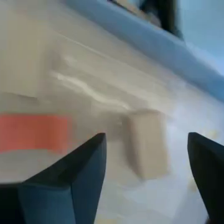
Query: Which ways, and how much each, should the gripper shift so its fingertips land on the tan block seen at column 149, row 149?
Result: Right by 0.011 m; down by 0.045 m; forward by 0.070 m.
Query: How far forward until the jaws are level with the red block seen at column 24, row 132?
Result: 0.056 m.
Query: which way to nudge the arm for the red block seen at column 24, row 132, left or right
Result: Left.
